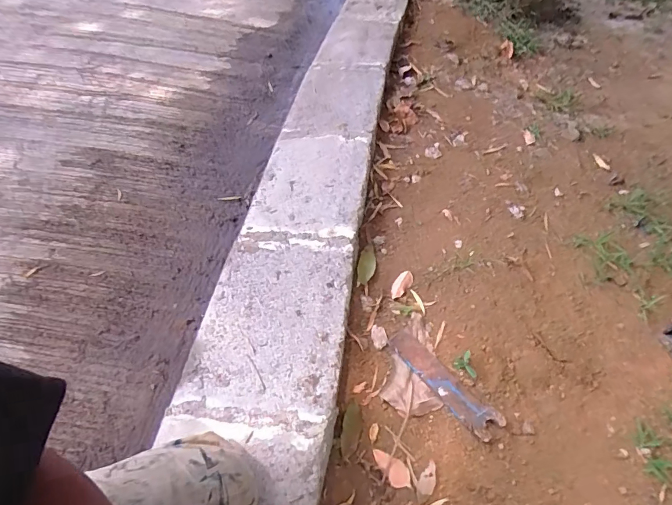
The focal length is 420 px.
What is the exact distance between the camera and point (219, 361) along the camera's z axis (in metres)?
0.746

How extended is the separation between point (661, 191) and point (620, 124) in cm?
34.5

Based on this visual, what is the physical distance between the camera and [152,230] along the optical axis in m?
0.997

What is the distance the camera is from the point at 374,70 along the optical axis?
137.3 centimetres

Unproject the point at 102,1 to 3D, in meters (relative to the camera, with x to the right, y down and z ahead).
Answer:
(-0.937, -1.007, 1.684)

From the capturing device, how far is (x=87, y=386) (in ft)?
2.472

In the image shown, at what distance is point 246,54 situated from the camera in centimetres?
153.0

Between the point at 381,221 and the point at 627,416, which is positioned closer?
the point at 627,416

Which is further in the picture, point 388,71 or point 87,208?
point 388,71

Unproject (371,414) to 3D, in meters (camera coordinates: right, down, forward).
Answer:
(0.066, 0.297, 0.769)

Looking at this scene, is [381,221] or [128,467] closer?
[128,467]

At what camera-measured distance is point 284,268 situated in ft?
2.879

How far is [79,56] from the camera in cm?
139.5

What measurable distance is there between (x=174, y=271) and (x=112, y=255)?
14.5 cm

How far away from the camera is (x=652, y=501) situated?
71.8 cm

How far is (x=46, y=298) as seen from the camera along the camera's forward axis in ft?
2.820

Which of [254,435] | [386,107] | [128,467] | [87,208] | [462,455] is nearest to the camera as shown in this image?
[128,467]

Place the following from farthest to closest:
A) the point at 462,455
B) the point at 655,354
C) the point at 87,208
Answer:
1. the point at 87,208
2. the point at 655,354
3. the point at 462,455

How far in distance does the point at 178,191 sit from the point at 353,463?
77.3cm

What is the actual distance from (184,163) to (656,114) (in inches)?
67.81

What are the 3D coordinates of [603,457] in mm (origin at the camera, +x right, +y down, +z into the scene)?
(481, 368, 753)

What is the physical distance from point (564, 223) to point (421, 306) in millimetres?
519

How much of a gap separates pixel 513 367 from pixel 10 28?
193.4 centimetres
